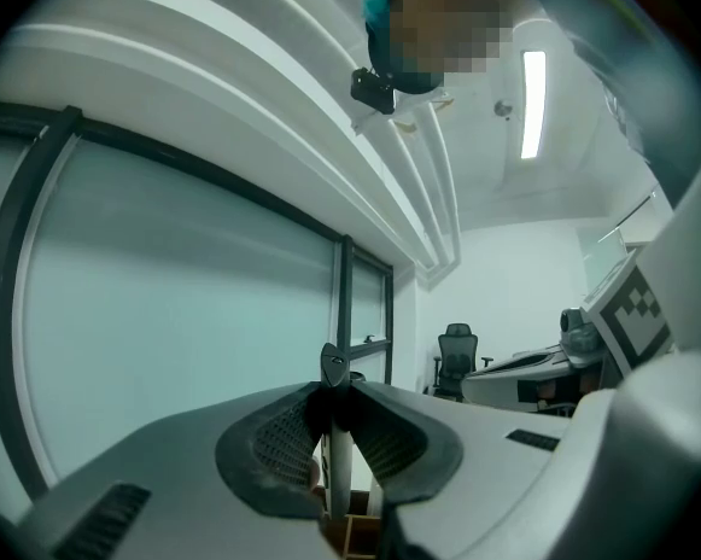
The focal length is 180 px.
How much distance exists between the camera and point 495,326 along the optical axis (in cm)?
218.6

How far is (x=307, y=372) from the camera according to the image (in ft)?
3.320

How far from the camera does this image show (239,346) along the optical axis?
0.700 metres

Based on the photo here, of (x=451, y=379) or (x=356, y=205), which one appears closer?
(x=356, y=205)

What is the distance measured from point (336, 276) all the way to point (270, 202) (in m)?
0.675

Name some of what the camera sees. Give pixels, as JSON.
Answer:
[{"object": "remote control", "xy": [334, 444]}]

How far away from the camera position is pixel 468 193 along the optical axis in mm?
2720

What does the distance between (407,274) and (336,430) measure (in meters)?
2.028

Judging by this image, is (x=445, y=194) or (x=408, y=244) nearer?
(x=445, y=194)

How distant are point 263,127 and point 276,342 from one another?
95.9 centimetres

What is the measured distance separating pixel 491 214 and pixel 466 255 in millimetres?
822

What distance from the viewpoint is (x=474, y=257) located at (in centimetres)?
251.5

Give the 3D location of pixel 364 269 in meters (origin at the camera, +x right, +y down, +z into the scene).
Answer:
(0.136, -0.097, 1.715)

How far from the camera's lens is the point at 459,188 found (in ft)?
9.228

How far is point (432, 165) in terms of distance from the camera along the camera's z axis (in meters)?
0.938

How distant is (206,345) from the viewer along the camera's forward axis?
583 mm

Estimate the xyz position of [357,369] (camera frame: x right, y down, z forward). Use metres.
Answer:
(0.070, 0.755, 1.439)

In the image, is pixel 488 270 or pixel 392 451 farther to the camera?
pixel 488 270
